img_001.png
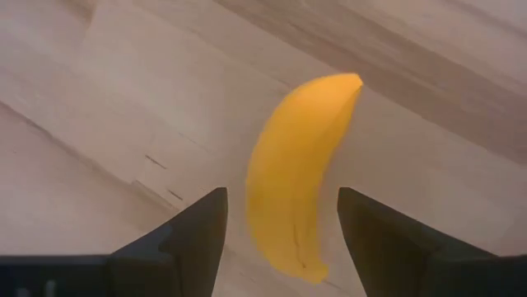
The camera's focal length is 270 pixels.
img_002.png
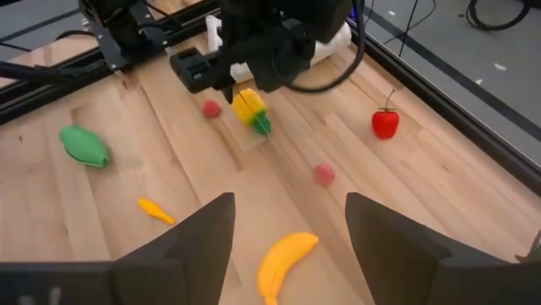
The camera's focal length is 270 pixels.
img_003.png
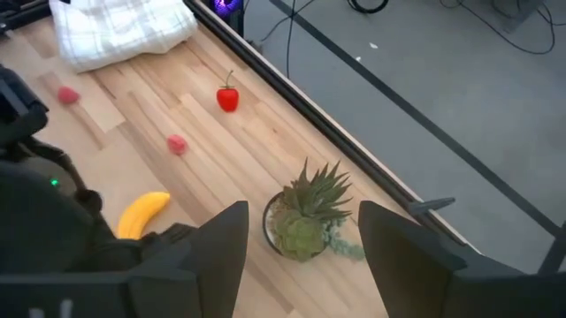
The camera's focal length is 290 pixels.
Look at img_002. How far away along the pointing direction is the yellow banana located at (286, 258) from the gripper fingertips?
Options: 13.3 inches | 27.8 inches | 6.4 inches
6.4 inches
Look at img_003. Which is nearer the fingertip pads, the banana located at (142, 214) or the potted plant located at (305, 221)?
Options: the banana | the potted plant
the potted plant
